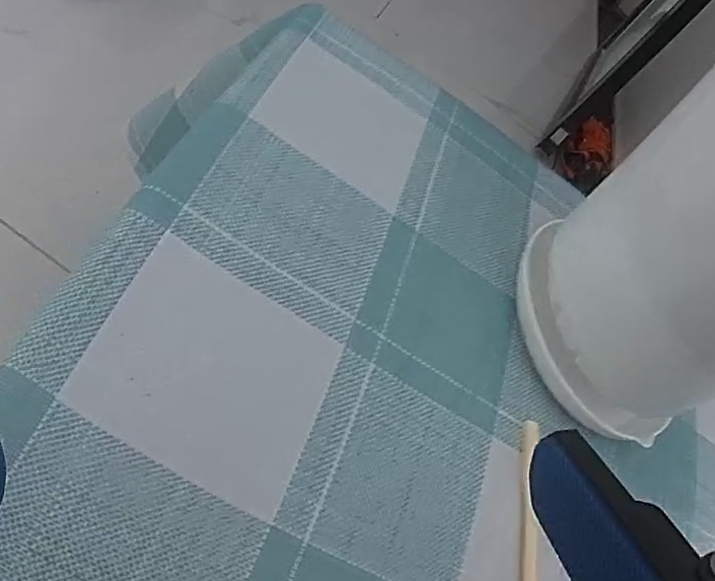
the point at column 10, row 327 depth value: 54.7 centimeters.
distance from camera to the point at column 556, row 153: 110.6 centimeters.
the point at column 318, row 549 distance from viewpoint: 18.1 centimeters.
